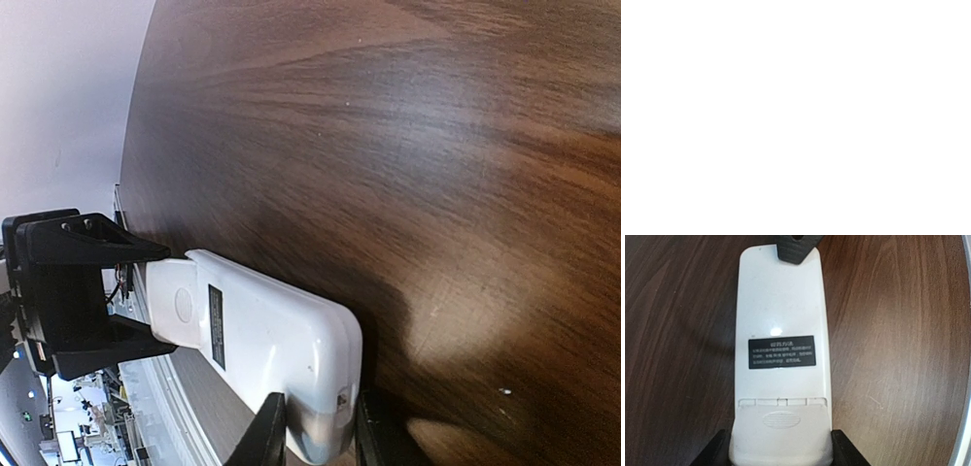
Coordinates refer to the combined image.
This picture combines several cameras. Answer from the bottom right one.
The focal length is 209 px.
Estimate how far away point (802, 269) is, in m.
0.12
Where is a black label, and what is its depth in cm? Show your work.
Location: (781, 352)
Endpoints: (748, 354), (814, 350)
Apparent size = sqrt((814 - 748)^2 + (354 - 350)^2) = 66 px
Physical size ≈ 3.6 cm
Depth = focal length * physical size / apparent size = 209 * 3.6 / 66 = 11.4 cm
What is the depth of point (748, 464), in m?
0.08
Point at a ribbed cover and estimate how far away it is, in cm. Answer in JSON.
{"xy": [781, 425], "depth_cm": 9.5}
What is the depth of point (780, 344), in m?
0.11
